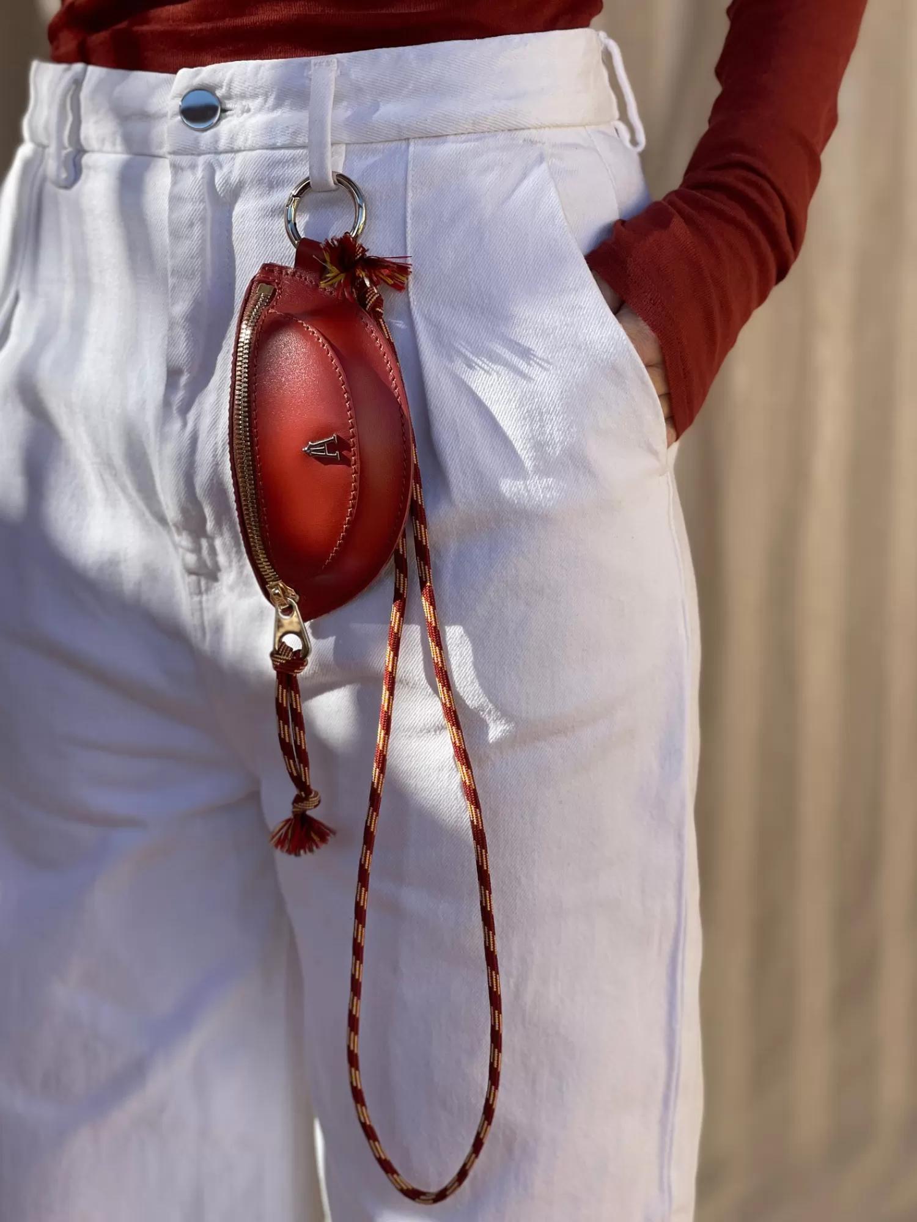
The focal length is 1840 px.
How far should the jaws open to grab the silver ring clasp?
A. 54 mm
B. 22 mm
C. 86 mm
D. 34 mm
D
Tell me the width of the gold and red striped cord at x=293, y=748 in the real world.
A. 25 mm
B. 44 mm
C. 14 mm
D. 77 mm
D
Which of the two, the fringed tassel at x=294, y=759 or the gold and red striped cord at x=293, y=748, is bigger when measured along its longest axis?
A. the gold and red striped cord
B. the fringed tassel
A
Looking at this photo, what's the depth of the fringed tassel at x=294, y=759?
A. 1786 mm
B. 382 mm
C. 177 mm
D. 826 mm
D
